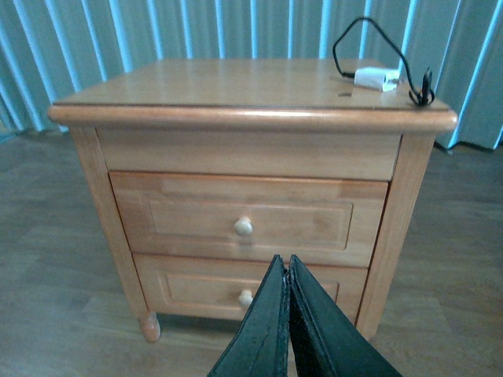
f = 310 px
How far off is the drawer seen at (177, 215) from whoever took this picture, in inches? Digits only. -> 17.8
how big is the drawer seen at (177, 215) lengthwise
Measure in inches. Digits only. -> 14.5
